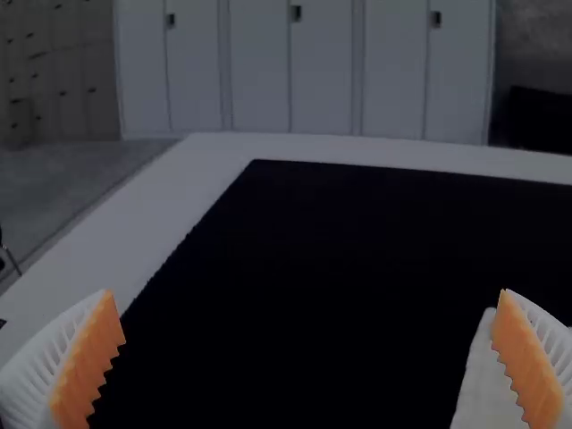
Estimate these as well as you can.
From the lens, point (217,72) is about 3.51 meters away.
Going straight from point (130,39) to point (497,164) covers 3.40 meters.
The nearer to the camera, of point (61,30) and point (106,219), is point (106,219).
From the viewpoint of this photo, point (515,147) is 3.48 meters away.
